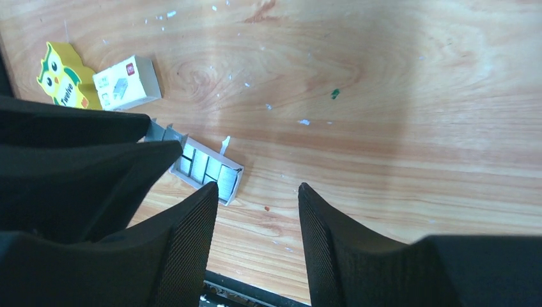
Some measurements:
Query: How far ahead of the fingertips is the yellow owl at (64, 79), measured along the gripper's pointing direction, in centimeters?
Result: I'd say 12.5 centimeters.
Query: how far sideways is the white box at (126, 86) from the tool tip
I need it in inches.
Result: Approximately 4.1 inches to the left.
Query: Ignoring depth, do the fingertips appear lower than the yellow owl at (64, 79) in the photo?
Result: Yes.
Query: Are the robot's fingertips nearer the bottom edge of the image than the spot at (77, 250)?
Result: No.
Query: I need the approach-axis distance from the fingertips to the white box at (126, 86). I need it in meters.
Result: Around 0.094 meters forward.
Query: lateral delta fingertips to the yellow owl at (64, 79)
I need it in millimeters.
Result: For the yellow owl at (64, 79): 177 millimeters to the left.
